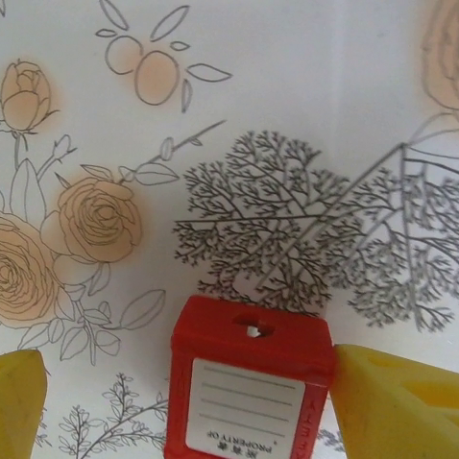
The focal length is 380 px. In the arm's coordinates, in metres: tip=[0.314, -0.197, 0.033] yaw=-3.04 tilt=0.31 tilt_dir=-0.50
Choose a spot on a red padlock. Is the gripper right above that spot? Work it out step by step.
Red padlock: pixel (252, 376)
Spot straight below the gripper: (184, 366)
Offset right in the picture: about 0.017 m
Offset up in the picture: about 0.001 m
Picture right, in the arm's axes = (cos(yaw), sin(yaw)) = (cos(-3.04), sin(-3.04)) = (-0.995, -0.101)
Picture up, in the arm's axes = (-sin(yaw), cos(yaw)) = (0.101, -0.995)
Move = offset right * picture right + offset up * picture up = 0.017 * (-0.995, -0.101) + 0.001 * (0.101, -0.995) = (-0.017, -0.003) m
Goal = tip + move = (0.314, -0.197) + (-0.017, -0.003) = (0.297, -0.200) m
Length of the move = sqrt((-0.017)^2 + (-0.003)^2) = 0.017 m
Lined up (within 0.02 m)? 0.017 < 0.02, so yes
